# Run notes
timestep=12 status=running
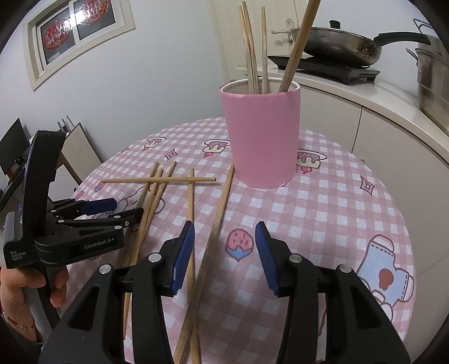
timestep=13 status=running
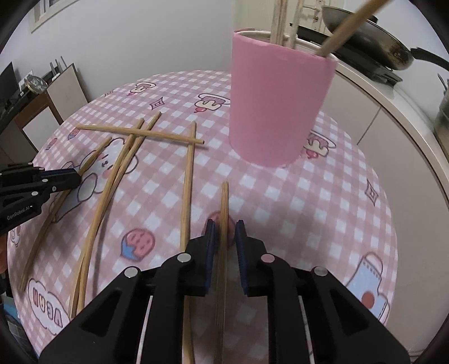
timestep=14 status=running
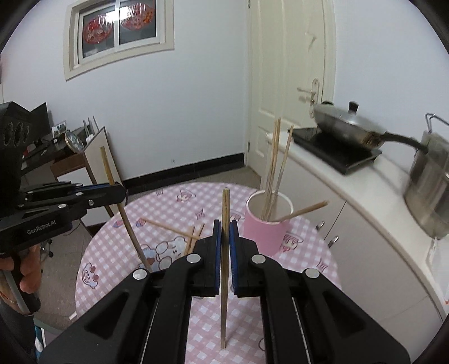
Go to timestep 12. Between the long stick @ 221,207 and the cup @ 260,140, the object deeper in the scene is the long stick.
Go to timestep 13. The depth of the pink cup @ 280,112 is 108mm.
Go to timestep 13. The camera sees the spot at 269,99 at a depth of 103mm.
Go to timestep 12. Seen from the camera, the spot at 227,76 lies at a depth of 1407mm.
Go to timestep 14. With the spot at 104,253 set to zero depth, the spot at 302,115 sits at 697mm.
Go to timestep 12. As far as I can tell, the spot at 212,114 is 1659mm from the camera.
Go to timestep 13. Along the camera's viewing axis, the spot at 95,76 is 916mm out.
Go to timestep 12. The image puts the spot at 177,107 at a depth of 1455mm.
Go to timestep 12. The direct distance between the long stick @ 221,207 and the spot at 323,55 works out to 512mm.
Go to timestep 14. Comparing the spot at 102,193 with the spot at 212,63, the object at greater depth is the spot at 212,63.
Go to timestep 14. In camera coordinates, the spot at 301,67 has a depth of 846mm.
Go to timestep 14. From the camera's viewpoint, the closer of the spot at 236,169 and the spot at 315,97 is the spot at 315,97.
